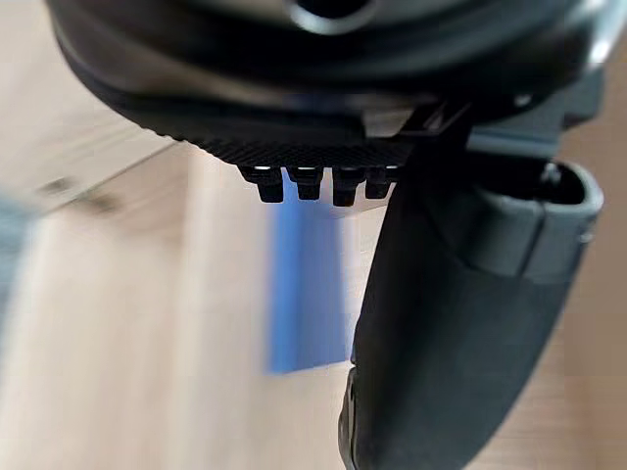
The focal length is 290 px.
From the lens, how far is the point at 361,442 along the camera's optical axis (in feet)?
0.235

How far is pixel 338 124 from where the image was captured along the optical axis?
5.1cm

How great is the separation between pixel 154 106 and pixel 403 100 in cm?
4.1

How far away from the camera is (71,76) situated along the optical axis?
28.8cm

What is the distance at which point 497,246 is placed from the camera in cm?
4.4

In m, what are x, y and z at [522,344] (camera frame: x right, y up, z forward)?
(0.034, -0.016, 0.050)

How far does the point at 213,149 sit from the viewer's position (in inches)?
2.72

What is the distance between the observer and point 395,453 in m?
0.067

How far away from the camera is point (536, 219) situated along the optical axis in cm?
4.2

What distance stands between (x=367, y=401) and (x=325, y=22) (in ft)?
0.233

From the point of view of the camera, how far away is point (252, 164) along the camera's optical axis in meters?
0.084

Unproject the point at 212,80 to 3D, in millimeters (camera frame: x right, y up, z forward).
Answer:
(-17, 25, 43)

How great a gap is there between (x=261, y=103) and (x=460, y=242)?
0.038 m

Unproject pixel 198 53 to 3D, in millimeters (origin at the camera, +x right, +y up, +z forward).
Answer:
(-18, 27, 40)

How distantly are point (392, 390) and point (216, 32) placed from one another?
67mm

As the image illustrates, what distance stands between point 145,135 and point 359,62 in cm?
37.6

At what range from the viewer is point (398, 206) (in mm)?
55
